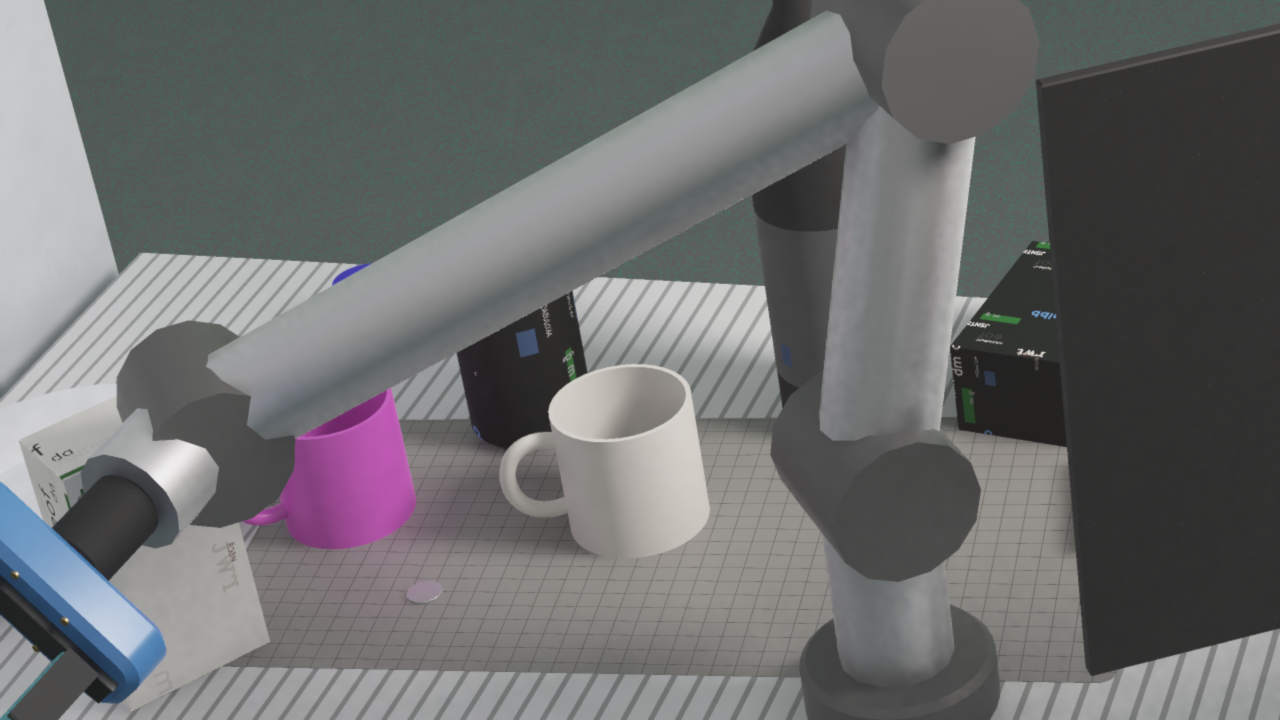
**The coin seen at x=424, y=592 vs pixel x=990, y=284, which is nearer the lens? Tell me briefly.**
Pretty sure it's the coin seen at x=424, y=592.

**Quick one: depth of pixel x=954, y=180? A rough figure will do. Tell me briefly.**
About 142 centimetres.

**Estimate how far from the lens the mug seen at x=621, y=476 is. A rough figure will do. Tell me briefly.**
Estimated at 172 centimetres.

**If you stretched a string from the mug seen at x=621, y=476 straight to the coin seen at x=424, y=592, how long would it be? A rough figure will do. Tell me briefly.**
The distance is about 14 centimetres.

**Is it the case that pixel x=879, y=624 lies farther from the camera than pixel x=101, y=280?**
Nope.

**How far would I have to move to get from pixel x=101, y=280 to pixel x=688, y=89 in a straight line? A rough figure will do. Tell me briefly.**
About 88 centimetres, straight-line.

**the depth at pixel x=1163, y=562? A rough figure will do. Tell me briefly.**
I'd estimate 142 centimetres.

